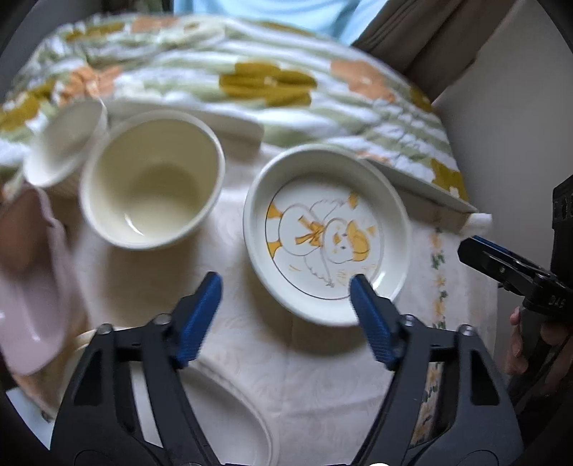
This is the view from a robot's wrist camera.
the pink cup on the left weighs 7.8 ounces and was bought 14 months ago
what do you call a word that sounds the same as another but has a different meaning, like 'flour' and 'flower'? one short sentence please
it's called a homophone.
i need the depth for pixel <284, 85>
I need it in cm. Answer in JSON.
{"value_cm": 56.3}
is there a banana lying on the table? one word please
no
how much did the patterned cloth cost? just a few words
can't tell from the photo
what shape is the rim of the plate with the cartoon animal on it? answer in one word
round
At what distance from the camera does the duck plate located at <326, 237> appear in cm? Answer in JSON.
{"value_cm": 21.7}
I'm wondering how far pixel <451, 112> is from the duck plate located at <326, 237>. I need it in cm. Answer in JSON.
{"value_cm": 123.1}
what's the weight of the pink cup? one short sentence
the pink cup weighs 7.8 ounces.
i need the depth for pixel <110, 219>
I need it in cm. Answer in JSON.
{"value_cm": 12.9}
